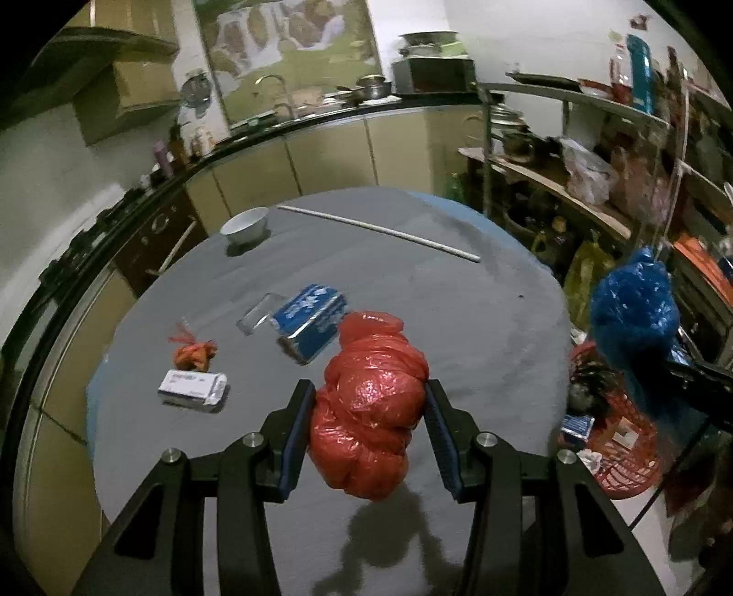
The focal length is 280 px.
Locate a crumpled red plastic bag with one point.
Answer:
(371, 404)

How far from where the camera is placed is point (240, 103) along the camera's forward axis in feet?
4.53

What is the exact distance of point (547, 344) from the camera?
27.5 centimetres

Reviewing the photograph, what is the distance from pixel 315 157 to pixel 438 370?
4.447 ft

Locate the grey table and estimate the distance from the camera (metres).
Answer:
(481, 330), 0.311 metres

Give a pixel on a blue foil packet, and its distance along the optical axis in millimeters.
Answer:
[309,321], 325 millimeters

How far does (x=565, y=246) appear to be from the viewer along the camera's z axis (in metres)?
0.73

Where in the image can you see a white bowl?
(245, 225)

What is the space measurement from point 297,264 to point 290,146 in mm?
1085

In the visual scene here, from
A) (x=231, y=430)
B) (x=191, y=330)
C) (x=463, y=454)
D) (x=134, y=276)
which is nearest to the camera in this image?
(x=463, y=454)

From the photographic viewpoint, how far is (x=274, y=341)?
359 millimetres

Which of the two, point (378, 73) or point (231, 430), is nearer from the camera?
point (231, 430)

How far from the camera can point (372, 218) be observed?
55.7 cm

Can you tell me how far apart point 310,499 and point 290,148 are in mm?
1463

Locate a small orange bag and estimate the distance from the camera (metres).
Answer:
(195,355), 0.340 metres

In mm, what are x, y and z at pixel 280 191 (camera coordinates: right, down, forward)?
(-460, -654, 1356)

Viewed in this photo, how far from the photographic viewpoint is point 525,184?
3.256 ft

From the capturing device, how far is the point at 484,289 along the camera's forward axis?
1.172 feet

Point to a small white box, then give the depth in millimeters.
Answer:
(193, 388), 304 millimeters

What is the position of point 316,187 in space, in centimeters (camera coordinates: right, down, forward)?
(-26.6, -67.8, 138.8)

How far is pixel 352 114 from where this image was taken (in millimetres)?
1176

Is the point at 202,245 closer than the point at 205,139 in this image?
Yes

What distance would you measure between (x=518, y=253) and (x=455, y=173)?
134.5 cm
